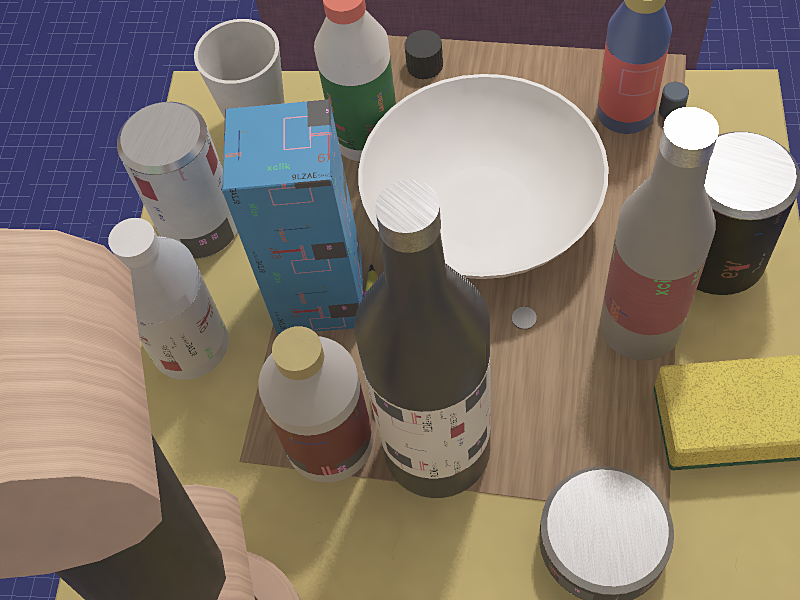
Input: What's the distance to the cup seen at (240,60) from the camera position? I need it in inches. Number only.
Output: 34.5
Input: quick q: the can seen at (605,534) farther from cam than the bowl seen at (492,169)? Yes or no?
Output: No.
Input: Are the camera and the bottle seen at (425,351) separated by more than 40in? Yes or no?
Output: No.
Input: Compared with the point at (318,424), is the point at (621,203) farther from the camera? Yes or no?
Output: Yes.
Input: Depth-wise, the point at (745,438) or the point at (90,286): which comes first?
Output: point at (90,286)
